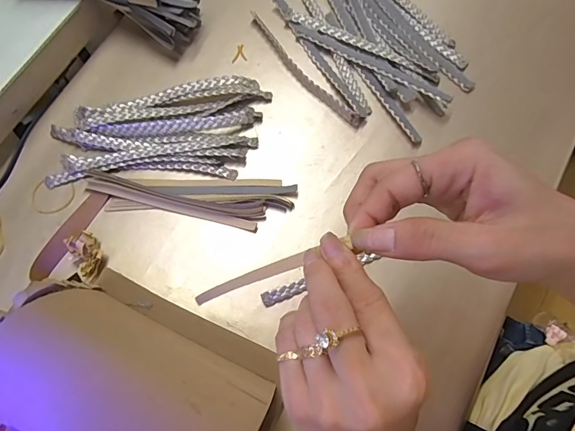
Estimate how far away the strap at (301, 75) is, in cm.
43.5
